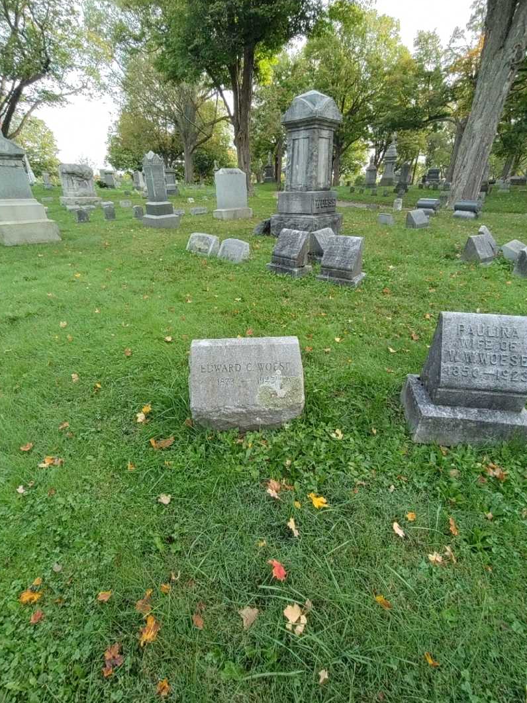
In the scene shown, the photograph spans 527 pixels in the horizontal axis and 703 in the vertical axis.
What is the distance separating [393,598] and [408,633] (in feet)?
0.53

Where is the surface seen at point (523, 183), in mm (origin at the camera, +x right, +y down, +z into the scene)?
(23754, -15432, 30059)

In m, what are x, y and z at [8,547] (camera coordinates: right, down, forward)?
(-1.61, 1.23, 2.05)

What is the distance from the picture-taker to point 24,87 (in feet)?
61.9

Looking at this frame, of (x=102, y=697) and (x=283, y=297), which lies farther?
(x=283, y=297)

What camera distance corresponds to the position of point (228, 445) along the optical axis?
9.03 feet

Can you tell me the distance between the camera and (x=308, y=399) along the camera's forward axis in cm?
319

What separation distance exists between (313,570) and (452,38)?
3157 cm

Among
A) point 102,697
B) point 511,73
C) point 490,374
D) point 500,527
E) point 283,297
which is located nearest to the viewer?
point 102,697

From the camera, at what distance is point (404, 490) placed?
2.43 meters

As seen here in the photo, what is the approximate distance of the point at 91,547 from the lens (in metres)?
2.07

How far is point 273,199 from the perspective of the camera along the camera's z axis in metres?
19.7

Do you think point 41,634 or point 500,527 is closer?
point 41,634

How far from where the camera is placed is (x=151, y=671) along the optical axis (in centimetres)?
157

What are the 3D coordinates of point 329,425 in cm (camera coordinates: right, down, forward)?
(59, 67, 295)

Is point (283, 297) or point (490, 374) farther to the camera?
point (283, 297)

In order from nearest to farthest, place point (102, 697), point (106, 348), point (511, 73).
point (102, 697)
point (106, 348)
point (511, 73)

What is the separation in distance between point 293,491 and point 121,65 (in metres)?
34.9

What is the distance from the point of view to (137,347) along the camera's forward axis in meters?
4.16

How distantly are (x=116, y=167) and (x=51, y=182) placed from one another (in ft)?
37.0

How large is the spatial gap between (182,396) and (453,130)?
49.6m

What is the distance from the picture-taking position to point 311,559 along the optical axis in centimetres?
202

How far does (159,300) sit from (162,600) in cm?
450
